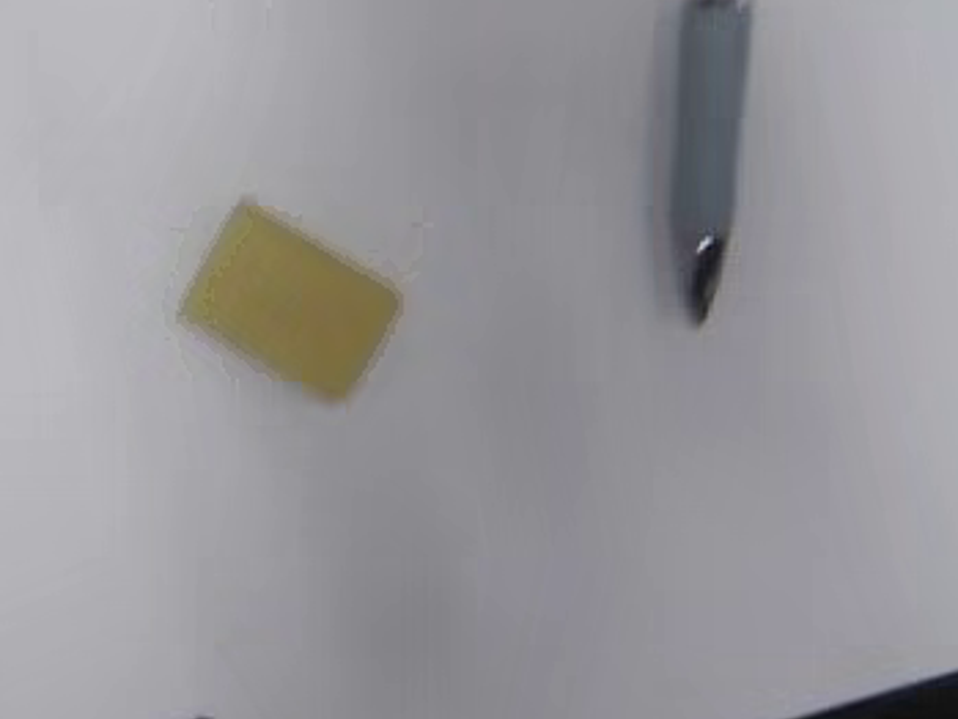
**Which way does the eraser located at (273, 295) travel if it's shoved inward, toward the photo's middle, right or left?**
right

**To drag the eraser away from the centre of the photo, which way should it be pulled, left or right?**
left

